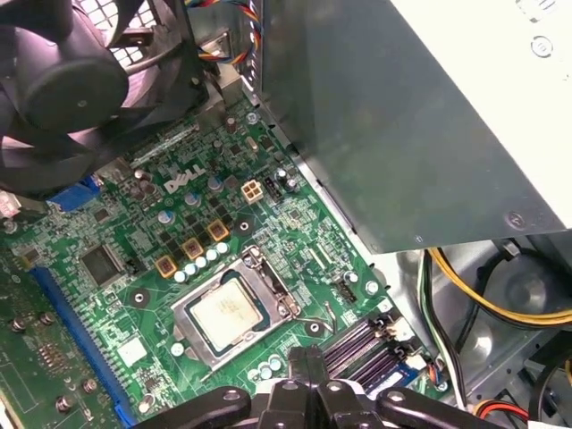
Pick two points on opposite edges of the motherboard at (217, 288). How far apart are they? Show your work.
Actual span: about 17.3 cm
Opposite edges: (55, 346), (350, 242)
Span in pixels = sqrt((350 - 55)^2 + (346 - 242)^2) = 313 px
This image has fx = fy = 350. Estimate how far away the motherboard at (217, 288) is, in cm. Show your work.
Depth = focal length * actual span / span in pixels = 350 * 17.3 / 313 = 19.3 cm
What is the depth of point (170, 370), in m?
0.206
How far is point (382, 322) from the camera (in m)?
0.204
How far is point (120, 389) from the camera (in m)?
0.199
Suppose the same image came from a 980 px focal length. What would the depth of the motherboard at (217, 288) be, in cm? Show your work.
Depth = focal length * actual span / span in pixels = 980 * 17.3 / 313 = 54.2 cm
